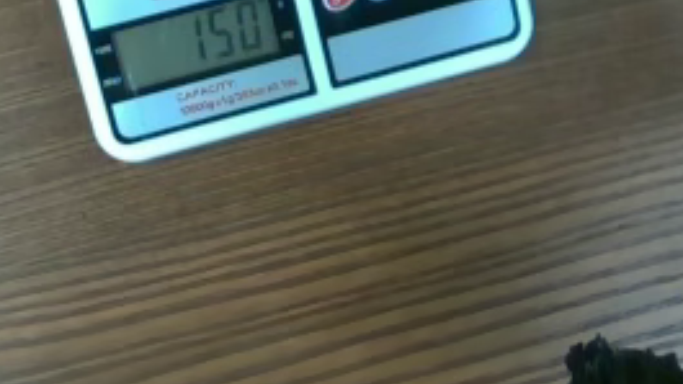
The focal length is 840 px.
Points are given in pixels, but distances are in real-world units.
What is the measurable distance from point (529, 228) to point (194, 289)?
0.399 feet

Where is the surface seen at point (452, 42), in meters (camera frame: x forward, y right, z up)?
(0.286, 0.036, 0.050)

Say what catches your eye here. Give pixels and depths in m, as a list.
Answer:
- scale (302,11): 0.270 m
- display (204,34): 0.263 m

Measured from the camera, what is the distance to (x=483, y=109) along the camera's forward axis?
1.010ft

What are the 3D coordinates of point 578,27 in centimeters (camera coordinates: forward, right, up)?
(31.3, 8.4, 6.0)

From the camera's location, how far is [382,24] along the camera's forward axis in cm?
27.8

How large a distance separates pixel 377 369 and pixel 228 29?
0.131 metres

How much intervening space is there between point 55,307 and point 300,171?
3.77 inches

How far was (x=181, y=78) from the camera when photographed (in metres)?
0.264

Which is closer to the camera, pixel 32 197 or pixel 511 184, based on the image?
pixel 32 197

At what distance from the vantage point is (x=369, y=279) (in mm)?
304

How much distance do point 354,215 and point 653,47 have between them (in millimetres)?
126

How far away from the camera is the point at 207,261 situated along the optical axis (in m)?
0.290

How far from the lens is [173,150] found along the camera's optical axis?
26.9 centimetres

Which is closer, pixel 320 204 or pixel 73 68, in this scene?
pixel 73 68

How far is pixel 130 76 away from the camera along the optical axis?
0.260 m

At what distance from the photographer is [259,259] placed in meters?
0.294

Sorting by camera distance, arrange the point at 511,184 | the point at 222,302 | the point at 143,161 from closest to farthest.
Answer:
the point at 143,161
the point at 222,302
the point at 511,184
